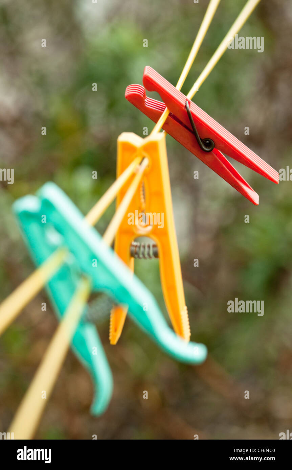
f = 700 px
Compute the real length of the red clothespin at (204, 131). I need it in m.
0.068
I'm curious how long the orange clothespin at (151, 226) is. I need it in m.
0.076
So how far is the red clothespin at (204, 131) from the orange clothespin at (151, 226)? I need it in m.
0.042
